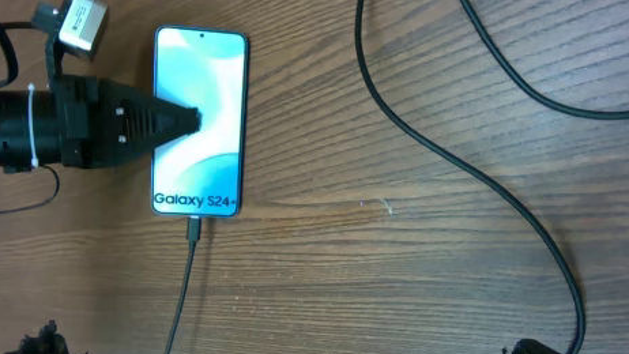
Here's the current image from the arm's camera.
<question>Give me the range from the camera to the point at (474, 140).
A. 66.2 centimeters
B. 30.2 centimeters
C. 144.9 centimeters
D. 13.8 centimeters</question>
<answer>B</answer>
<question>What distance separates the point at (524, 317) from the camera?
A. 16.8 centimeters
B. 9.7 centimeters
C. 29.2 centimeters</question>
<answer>C</answer>
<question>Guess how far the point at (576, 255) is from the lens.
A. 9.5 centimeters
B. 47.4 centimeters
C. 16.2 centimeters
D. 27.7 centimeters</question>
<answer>D</answer>
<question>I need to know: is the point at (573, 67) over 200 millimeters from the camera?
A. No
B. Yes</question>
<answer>B</answer>
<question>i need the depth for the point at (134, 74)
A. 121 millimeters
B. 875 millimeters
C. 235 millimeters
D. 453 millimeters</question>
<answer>D</answer>
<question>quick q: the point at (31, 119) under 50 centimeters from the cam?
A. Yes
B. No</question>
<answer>A</answer>
